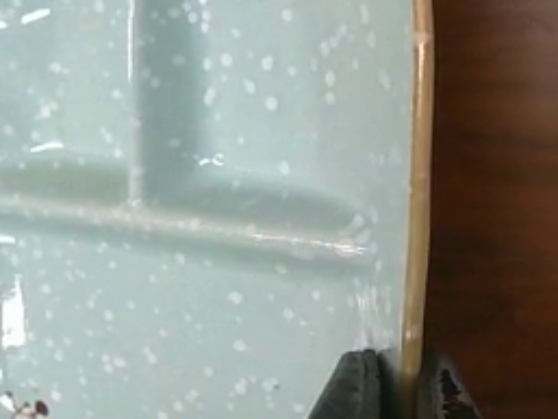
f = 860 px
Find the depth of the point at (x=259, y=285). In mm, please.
174 mm.
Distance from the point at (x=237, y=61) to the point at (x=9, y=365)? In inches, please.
3.5 in.
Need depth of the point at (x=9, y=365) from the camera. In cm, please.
20.4 cm.
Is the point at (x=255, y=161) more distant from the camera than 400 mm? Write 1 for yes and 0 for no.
0
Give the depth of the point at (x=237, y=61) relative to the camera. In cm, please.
17.3 cm.
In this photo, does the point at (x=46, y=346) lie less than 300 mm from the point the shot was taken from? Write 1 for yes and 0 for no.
1
